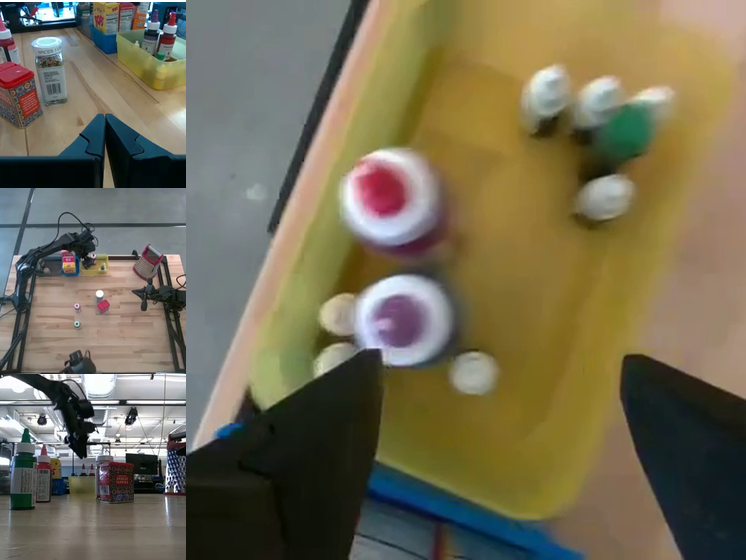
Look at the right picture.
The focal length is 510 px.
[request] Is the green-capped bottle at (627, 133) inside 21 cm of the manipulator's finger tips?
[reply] yes
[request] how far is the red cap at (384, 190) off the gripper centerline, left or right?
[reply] left by 3.1 cm
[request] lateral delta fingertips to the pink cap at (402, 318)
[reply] left by 2.6 cm
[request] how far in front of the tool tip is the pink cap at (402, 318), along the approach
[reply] 3.8 cm
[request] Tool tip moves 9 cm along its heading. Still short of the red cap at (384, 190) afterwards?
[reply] no
